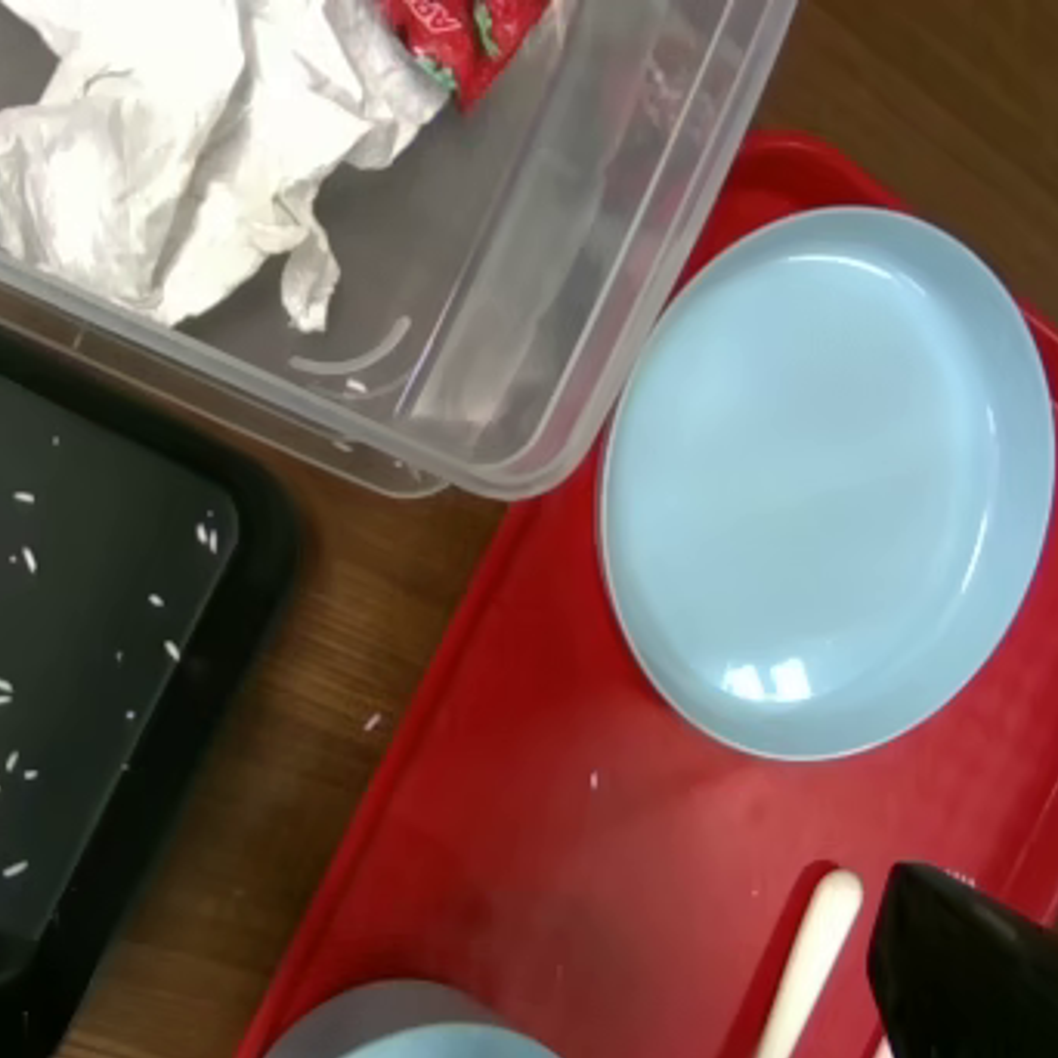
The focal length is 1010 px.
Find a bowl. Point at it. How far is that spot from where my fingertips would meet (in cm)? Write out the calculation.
Where the fingertips would meet: pixel (385, 915), depth ≈ 9.5 cm
Bowl: pixel (830, 453), depth ≈ 35.3 cm
Ahead = object depth - fingertip depth = 35.3 - 9.5 = 25.8 cm
Right of the fingertips ≈ 15.5 cm
Down from the fingertips ≈ -7.1 cm
Straight-line distance = √(ahead² + right² + down²) = √(25.8² + 15.5² + (-7.1)²) = 30.9 cm
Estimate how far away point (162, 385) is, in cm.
28.1
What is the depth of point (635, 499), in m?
0.332
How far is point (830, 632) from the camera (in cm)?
36.4
